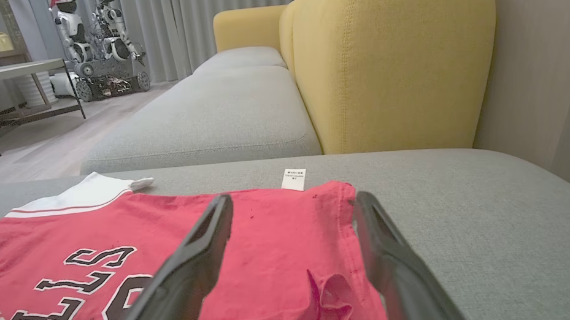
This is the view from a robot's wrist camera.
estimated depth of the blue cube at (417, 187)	not in the image
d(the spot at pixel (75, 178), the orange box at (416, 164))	not in frame
